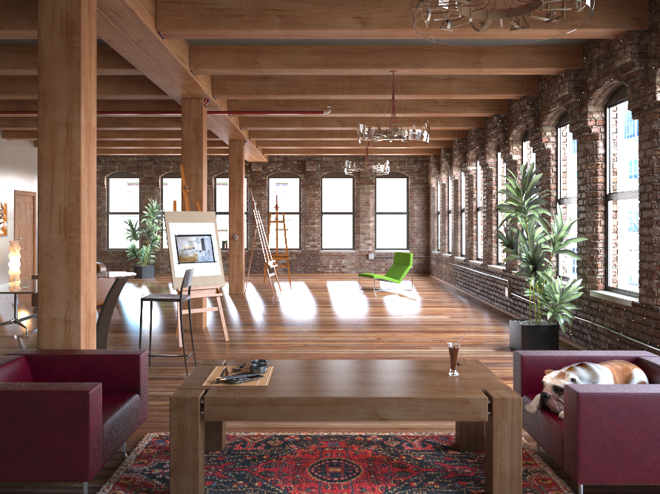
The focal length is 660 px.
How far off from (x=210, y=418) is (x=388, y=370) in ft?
3.68

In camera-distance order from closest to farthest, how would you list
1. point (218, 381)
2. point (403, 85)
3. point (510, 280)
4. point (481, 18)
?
point (481, 18)
point (218, 381)
point (403, 85)
point (510, 280)

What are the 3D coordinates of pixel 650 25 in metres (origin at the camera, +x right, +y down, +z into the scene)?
(2.80, -1.94, 5.72)

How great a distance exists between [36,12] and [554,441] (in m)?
5.33

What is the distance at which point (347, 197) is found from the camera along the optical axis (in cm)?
1810

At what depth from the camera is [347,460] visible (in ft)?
12.8

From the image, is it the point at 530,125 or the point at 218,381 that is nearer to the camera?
the point at 218,381

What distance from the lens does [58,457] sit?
10.5 ft

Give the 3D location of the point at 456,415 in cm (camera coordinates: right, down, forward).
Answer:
(63, 84, 329)

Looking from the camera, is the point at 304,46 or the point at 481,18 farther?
the point at 304,46

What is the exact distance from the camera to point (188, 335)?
831 cm

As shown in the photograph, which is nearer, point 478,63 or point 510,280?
point 478,63

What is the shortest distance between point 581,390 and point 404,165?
588 inches

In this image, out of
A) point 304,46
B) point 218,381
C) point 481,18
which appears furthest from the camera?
point 304,46

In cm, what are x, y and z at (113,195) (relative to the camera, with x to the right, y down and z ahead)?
(-599, -143, 1803)

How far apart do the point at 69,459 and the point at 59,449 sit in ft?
0.23

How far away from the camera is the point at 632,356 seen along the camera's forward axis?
13.5ft

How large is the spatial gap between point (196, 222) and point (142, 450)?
425 centimetres

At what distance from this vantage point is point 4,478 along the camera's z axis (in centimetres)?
321

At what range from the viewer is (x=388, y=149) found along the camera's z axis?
52.4ft

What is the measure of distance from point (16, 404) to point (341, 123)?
9048 mm

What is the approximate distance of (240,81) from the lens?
8622mm

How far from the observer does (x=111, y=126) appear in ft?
37.8
